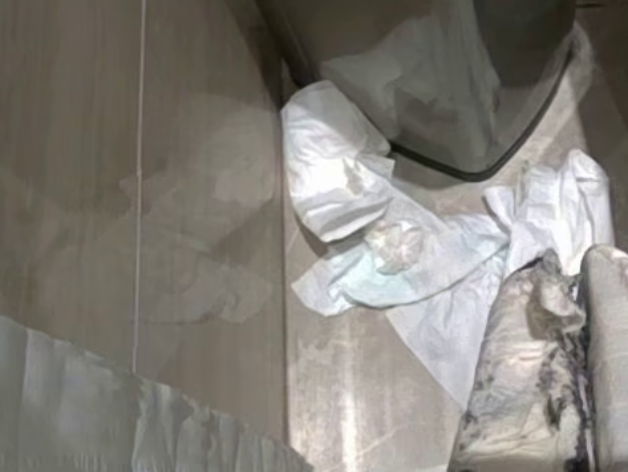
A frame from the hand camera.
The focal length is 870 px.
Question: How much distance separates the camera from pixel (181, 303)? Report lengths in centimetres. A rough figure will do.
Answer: 51

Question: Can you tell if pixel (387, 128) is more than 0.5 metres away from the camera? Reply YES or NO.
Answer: YES

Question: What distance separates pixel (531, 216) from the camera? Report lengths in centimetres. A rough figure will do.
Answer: 69

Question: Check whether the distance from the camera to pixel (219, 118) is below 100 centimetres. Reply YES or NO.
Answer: YES

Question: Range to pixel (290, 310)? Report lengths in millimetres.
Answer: 728

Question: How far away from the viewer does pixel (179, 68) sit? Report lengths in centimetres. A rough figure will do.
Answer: 55

